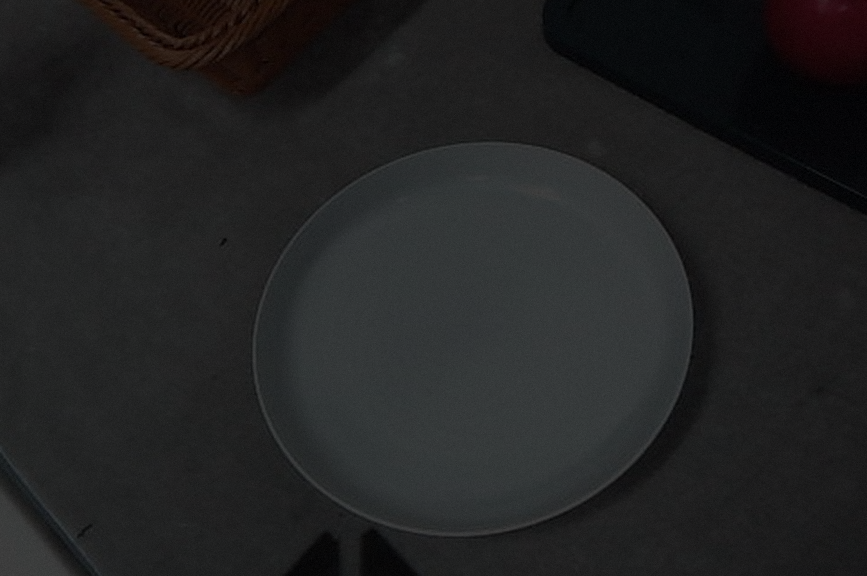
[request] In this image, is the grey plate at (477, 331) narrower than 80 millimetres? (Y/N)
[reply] N.
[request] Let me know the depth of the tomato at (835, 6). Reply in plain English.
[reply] I'd estimate 317 millimetres.
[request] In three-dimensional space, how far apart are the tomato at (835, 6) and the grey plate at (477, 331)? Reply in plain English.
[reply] About 188 millimetres.
